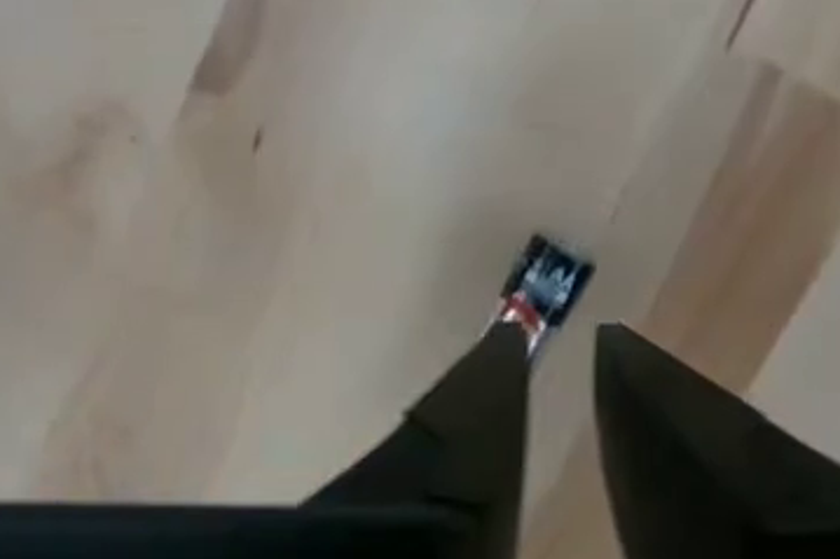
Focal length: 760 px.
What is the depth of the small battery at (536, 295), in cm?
14.5
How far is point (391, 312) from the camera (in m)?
0.16
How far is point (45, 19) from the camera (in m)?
0.15
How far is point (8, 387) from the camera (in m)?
0.16
